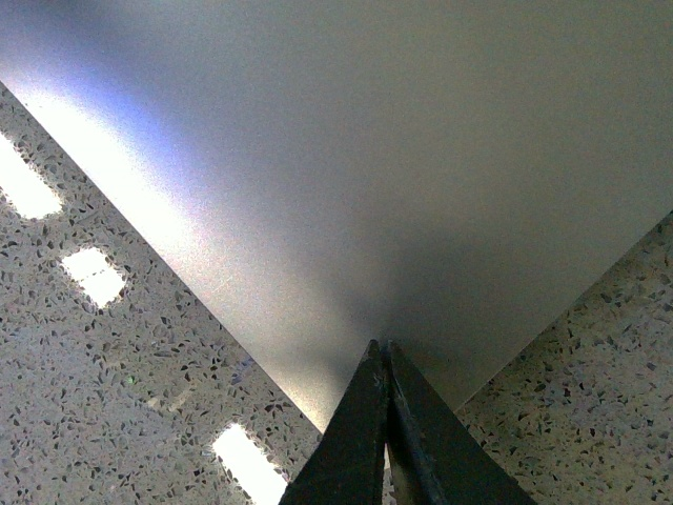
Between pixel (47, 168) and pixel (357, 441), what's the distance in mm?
Roughly 135 mm

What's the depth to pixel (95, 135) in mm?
Roughly 124 mm

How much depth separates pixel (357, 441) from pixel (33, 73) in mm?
Roughly 60 mm

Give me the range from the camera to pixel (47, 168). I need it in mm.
Roughly 137 mm

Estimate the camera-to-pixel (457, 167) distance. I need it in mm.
Roughly 107 mm

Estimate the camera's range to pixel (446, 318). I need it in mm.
Roughly 109 mm

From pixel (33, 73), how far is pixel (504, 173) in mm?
Roughly 142 mm

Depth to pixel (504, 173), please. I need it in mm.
Roughly 107 mm

